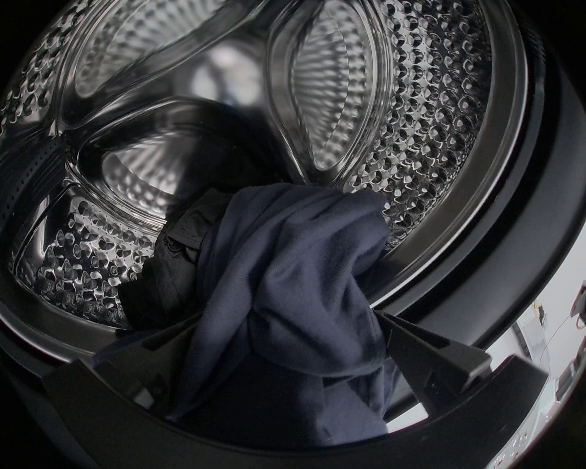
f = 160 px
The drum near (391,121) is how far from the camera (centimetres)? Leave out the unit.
21.1
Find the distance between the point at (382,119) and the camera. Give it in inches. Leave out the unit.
8.8
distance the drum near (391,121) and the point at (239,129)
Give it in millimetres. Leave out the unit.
250
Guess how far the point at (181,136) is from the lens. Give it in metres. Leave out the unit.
0.160
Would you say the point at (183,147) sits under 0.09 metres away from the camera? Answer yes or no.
no
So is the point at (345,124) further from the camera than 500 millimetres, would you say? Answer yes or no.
no
